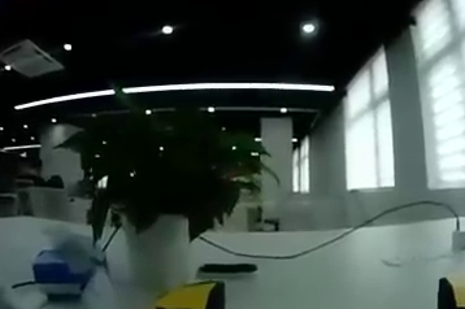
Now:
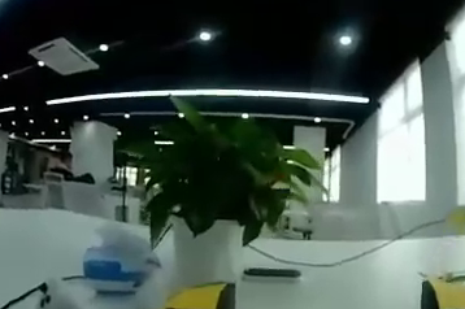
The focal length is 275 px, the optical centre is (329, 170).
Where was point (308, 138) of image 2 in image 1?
[275, 129]
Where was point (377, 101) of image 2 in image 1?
[343, 89]
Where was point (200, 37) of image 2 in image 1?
[163, 30]
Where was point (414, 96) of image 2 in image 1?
[380, 82]
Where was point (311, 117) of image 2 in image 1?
[277, 108]
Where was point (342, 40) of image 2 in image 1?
[305, 28]
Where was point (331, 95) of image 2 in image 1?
[296, 84]
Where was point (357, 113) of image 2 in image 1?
[323, 102]
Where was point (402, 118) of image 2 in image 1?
[368, 105]
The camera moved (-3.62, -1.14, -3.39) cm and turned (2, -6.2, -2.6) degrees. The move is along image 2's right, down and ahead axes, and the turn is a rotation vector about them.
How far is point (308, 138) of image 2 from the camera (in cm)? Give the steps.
Match in image 1: (275, 129)
Lens distortion: small
Corrected for the turn = (275, 129) rotated by (-2, 6.2, 2.6) degrees = (307, 138)
Parallax in x = 307 - 308 = -1 px, too small to triangulate
Depth by eye ≈ 593.6 cm
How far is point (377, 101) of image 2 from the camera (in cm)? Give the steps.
Match in image 1: (343, 89)
Lens distortion: small
Corrected for the turn = (343, 89) rotated by (-2, 6.2, 2.6) degrees = (376, 100)
Parallax in x = 376 - 377 = -1 px, too small to triangulate
Depth by eye ≈ 473.4 cm
